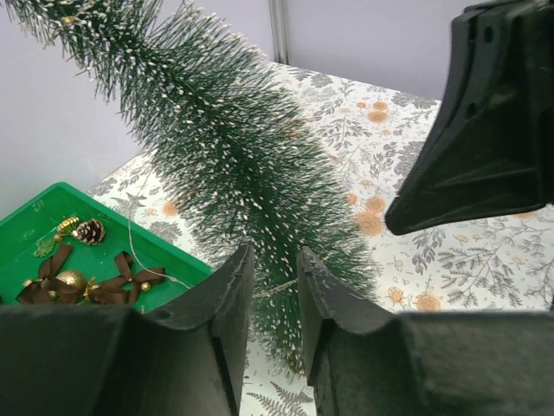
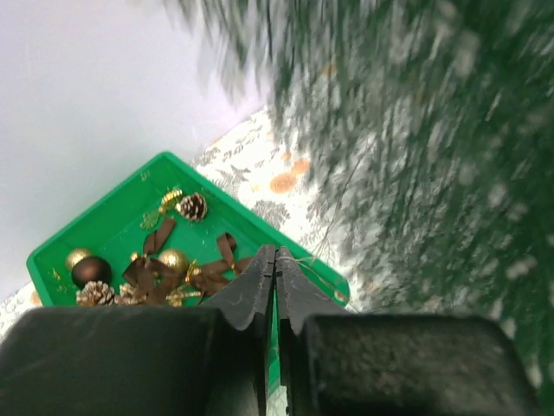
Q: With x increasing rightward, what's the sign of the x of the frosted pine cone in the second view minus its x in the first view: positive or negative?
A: positive
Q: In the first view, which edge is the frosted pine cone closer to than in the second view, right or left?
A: left
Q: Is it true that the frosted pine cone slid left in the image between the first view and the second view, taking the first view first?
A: no
